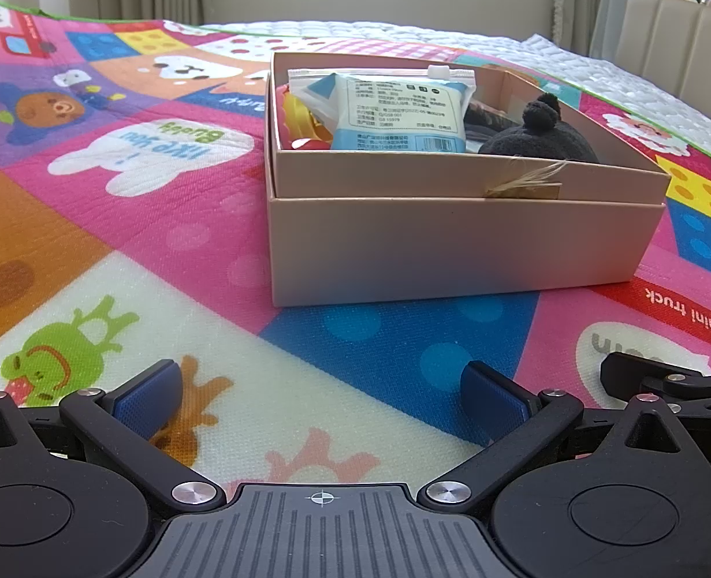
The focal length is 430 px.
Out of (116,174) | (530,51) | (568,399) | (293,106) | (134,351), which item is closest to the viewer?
(568,399)

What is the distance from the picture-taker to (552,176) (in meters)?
0.158

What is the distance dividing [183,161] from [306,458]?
235 millimetres

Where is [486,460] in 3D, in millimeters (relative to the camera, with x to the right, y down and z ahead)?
(24, 31, 72)

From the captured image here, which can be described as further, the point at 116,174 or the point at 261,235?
the point at 116,174

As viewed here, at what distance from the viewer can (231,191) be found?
0.250 meters

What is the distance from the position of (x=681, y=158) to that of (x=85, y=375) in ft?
1.850

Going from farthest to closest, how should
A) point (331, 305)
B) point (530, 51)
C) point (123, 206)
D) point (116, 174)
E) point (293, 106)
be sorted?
point (530, 51)
point (116, 174)
point (123, 206)
point (293, 106)
point (331, 305)

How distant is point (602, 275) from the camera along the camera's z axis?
20.3 cm

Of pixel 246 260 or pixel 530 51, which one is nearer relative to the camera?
pixel 246 260

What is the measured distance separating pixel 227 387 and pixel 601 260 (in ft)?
0.602

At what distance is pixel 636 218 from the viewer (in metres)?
0.181

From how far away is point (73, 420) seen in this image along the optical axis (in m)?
0.073

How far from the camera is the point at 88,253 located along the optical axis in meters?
0.195

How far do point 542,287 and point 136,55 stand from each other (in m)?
0.609

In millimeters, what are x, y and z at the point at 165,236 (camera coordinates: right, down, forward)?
(-99, -27, 210)

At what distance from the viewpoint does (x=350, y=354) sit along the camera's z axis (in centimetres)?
16.3

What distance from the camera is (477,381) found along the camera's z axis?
0.431 ft

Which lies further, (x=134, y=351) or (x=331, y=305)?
(x=331, y=305)

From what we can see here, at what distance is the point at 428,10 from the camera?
1790 mm

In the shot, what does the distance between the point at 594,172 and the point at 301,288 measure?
0.442ft

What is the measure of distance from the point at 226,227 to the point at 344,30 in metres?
0.886

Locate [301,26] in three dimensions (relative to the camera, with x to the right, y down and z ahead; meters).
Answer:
(-0.125, -0.649, 0.928)
